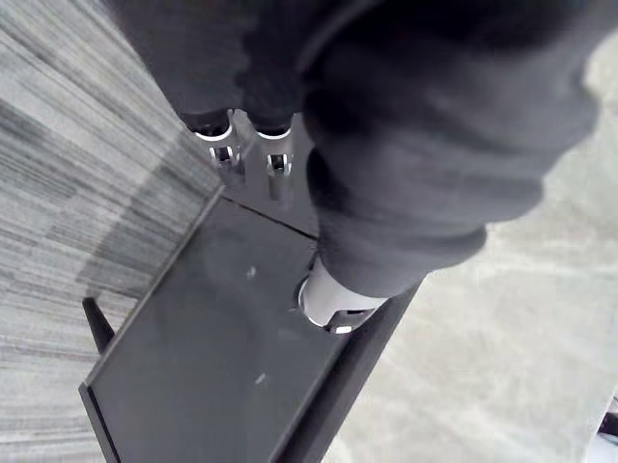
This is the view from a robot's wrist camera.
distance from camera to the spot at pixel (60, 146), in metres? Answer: 0.527 metres from the camera.
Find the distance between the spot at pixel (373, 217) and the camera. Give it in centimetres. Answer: 7.2 centimetres.
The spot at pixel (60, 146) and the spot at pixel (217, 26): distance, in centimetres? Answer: Looks like 64.9 centimetres.
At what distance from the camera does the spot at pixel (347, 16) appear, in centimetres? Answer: About 5.5 centimetres from the camera.
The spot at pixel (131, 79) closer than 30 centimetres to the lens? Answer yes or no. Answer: No
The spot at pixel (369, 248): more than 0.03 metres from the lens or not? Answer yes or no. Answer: Yes
